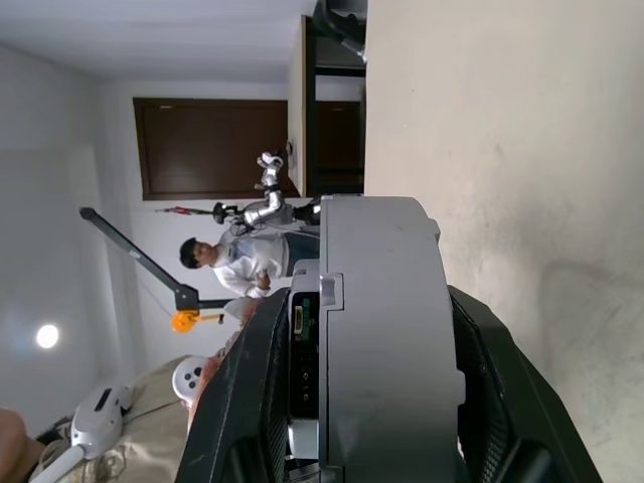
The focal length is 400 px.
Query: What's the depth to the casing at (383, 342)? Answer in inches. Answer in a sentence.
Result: The camera is separated from the casing at (383, 342) by 2.8 in.
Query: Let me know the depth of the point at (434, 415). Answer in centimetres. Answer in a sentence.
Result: The point at (434, 415) lies at roughly 6.7 cm from the camera.
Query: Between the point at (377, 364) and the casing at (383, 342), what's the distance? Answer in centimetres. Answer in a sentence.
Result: The actual distance between the point at (377, 364) and the casing at (383, 342) is close to 0.4 cm.
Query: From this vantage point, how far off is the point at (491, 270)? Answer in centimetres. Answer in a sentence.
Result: Looking through the camera, the point at (491, 270) is about 28.5 cm away.
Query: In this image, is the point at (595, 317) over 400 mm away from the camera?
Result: no
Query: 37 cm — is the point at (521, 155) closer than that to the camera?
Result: yes
